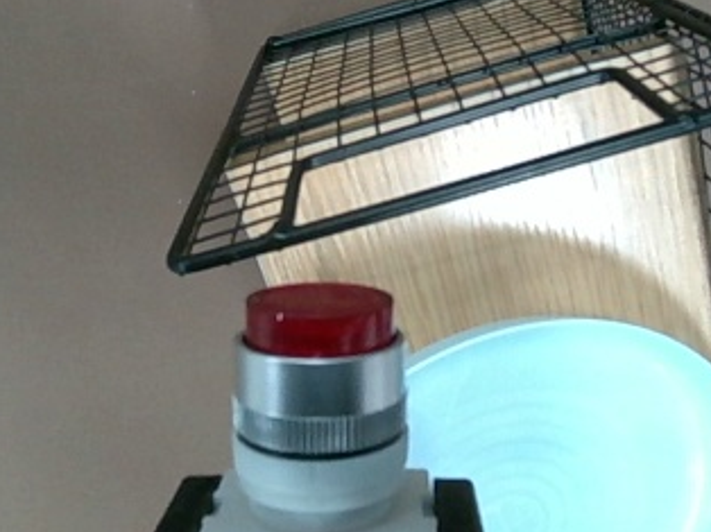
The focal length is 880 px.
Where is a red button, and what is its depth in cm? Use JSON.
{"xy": [320, 318], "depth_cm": 13.1}
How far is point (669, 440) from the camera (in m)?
0.333
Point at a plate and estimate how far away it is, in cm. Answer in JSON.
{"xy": [607, 449], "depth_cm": 33.4}
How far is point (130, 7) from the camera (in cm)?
42.5
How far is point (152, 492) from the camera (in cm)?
53.4
